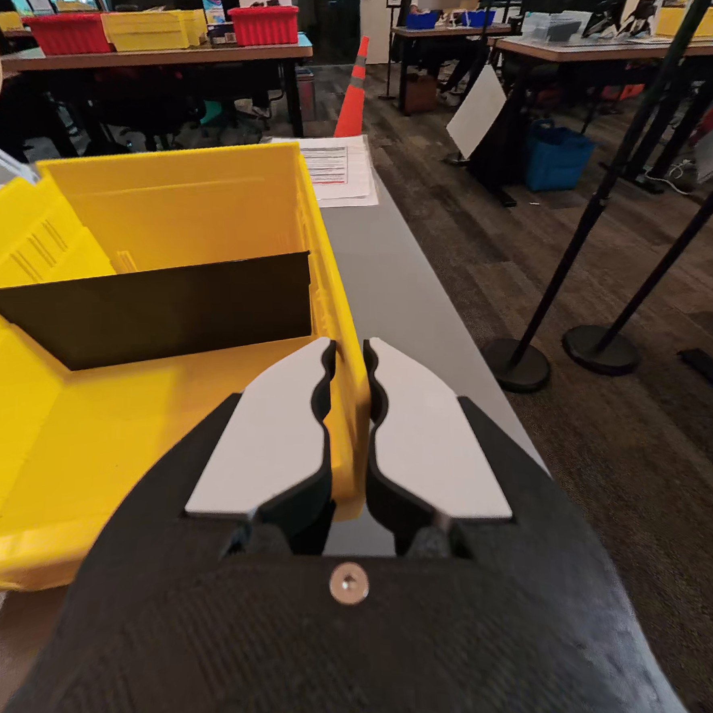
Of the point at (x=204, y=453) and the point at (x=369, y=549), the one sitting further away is the point at (x=369, y=549).
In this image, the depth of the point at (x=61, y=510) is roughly 0.174 meters.
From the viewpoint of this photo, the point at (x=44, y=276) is 0.231 meters away.
